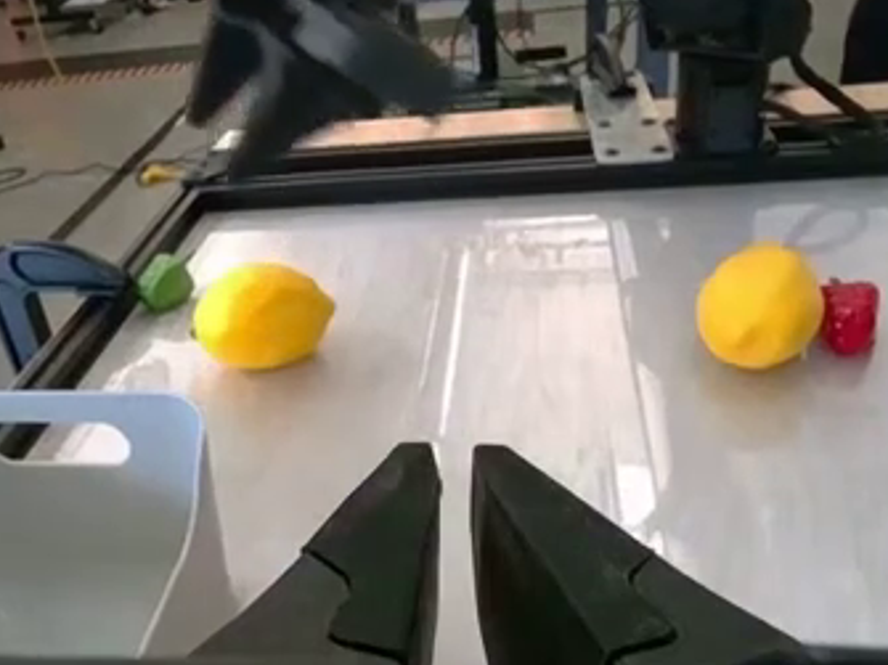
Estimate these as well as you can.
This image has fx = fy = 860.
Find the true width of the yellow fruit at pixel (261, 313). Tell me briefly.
About 6.0 centimeters across.
